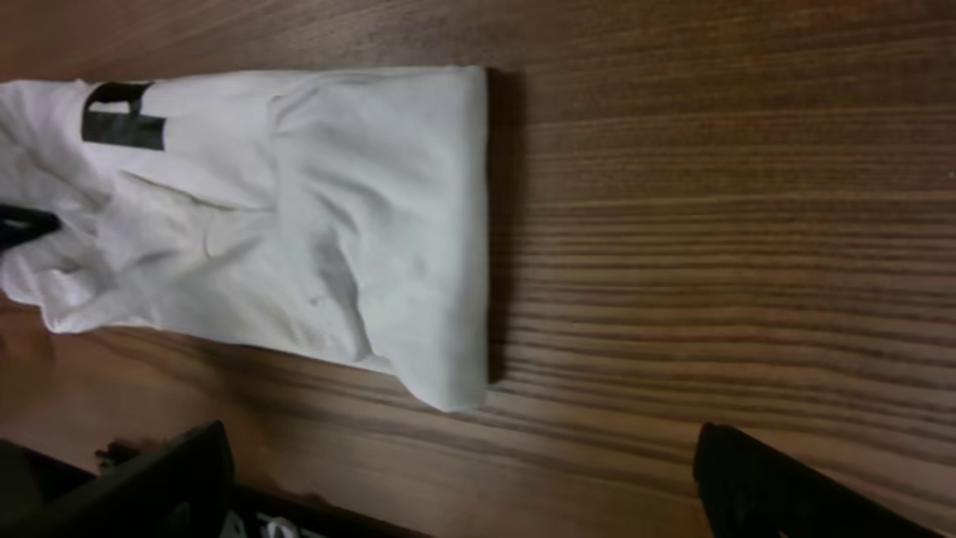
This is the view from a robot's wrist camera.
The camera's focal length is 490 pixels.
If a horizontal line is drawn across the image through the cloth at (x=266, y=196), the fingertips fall below it.
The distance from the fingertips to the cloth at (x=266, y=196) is 24.2 centimeters.
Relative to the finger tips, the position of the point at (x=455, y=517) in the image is lower.
